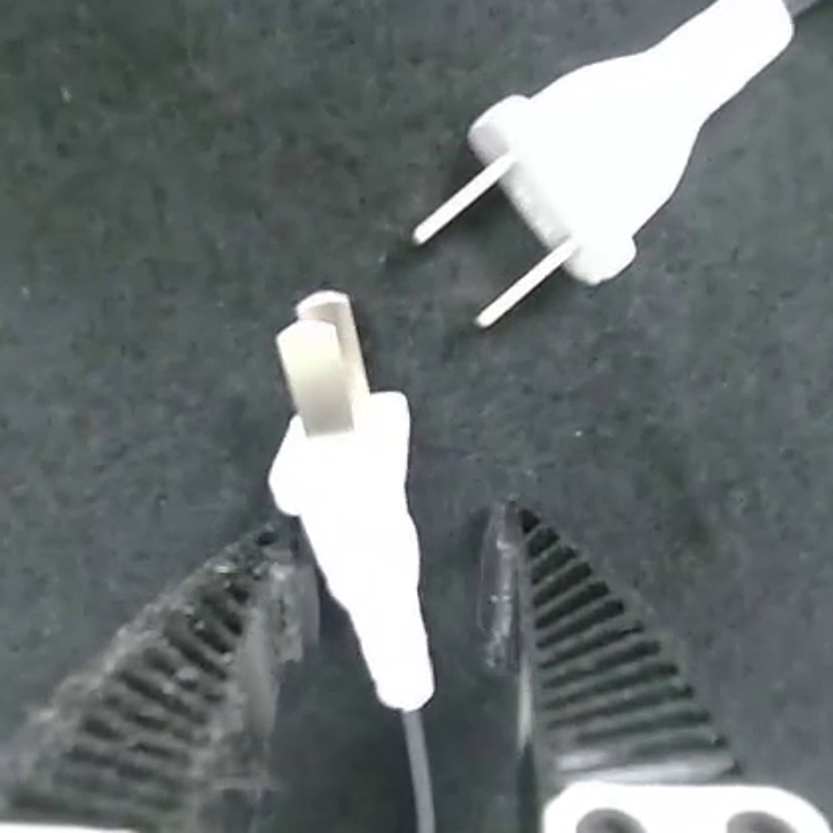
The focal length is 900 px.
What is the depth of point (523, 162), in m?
0.105
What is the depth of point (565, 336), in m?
0.120
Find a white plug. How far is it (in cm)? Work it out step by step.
Position in the image: (589, 154)
Endpoints: (575, 72), (647, 221)
Size in the image = √((647 - 575)² + (221 - 72)²) = 165 px
Actual size ≈ 1.9 cm
Depth = focal length × actual size / size in the image = 900 × 1.9 / 165 = 10.4 cm
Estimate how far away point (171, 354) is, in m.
0.110
